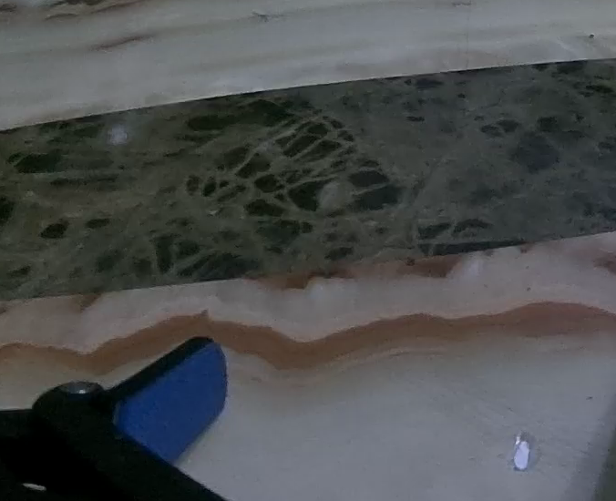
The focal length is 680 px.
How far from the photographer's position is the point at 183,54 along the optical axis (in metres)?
0.302

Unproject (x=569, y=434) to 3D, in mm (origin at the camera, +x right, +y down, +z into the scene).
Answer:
(57, 43, 140)

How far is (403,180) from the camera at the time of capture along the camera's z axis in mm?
214

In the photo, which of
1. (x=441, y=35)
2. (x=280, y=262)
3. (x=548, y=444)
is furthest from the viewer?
(x=441, y=35)

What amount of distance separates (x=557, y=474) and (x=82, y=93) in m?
0.249

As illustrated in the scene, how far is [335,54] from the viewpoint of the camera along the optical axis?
282 mm

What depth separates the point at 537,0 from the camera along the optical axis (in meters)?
0.301

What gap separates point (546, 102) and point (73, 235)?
0.175 metres

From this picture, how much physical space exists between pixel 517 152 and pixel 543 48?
77mm

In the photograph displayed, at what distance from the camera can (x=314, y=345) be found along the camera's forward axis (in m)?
0.171

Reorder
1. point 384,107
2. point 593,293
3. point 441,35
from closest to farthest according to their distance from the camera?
point 593,293, point 384,107, point 441,35

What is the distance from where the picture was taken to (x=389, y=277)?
18.4 cm

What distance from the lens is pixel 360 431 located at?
15.1 cm

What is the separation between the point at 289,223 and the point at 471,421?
0.086m

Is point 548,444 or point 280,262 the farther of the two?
point 280,262

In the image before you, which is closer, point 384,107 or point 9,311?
point 9,311

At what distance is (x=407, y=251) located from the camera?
7.49 inches

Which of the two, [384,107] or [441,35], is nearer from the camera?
[384,107]

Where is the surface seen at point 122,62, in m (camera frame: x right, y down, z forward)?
(-0.090, -0.086, 0.305)

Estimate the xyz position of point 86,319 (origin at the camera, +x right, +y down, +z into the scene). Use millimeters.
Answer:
(-65, 20, 189)

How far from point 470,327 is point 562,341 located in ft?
0.077

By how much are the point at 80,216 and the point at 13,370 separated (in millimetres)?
64

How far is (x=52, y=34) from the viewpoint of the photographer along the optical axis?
347mm
